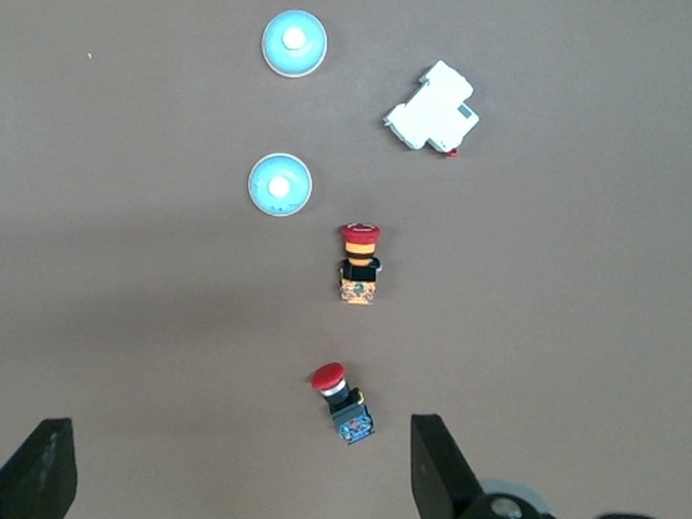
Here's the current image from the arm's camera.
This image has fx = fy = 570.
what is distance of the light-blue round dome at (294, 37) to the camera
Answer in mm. Relative to the camera, the light-blue round dome at (294, 37) sits at a depth of 539mm.
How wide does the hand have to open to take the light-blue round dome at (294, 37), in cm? In reality, the light-blue round dome at (294, 37) is 6.1cm wide.
